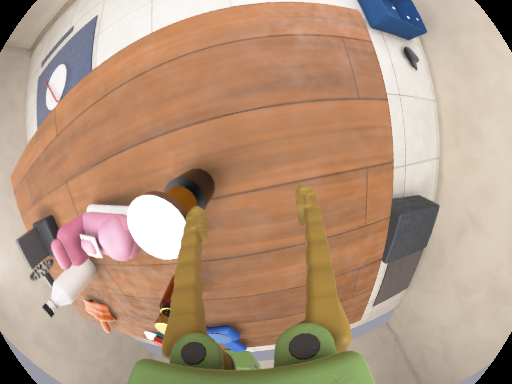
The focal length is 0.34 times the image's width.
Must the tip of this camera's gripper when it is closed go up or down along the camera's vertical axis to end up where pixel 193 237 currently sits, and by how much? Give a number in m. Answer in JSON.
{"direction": "down", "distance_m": 0.018}

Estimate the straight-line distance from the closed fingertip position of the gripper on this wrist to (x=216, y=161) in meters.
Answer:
0.156

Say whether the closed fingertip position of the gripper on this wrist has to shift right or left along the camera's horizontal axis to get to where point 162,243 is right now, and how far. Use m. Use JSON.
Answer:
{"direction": "left", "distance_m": 0.093}

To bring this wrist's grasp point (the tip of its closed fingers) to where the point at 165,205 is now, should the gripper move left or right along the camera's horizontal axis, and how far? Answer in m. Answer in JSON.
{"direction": "left", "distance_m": 0.079}

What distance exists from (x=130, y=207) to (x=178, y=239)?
0.061m

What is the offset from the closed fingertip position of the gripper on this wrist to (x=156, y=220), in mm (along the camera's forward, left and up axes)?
(-20, 93, -13)

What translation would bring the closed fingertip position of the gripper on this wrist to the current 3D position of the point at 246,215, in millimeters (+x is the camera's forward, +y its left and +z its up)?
(158, 13, -30)

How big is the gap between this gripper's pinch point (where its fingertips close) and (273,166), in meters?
0.149

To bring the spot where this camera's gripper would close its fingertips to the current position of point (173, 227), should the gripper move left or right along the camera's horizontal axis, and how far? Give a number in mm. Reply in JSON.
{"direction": "left", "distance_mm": 75}

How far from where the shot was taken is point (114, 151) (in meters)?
0.280

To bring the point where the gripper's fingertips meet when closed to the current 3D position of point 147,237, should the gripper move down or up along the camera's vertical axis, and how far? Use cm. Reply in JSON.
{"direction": "down", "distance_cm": 3.4}

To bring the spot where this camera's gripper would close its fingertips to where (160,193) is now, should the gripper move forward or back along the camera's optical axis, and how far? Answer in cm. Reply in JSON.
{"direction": "back", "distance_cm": 2.0}

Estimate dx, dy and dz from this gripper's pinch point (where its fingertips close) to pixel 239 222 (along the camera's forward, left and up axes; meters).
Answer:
(0.163, 0.027, -0.044)

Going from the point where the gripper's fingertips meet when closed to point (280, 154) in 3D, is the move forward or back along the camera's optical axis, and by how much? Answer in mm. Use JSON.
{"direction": "forward", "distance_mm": 125}

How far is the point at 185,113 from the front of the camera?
0.883 feet

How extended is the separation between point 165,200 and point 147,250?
0.072m

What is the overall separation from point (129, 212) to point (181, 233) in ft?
0.206

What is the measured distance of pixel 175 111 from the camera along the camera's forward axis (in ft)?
0.875

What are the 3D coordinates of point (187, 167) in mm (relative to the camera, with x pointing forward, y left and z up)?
(299, 124, 44)

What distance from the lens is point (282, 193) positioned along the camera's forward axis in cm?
32.0
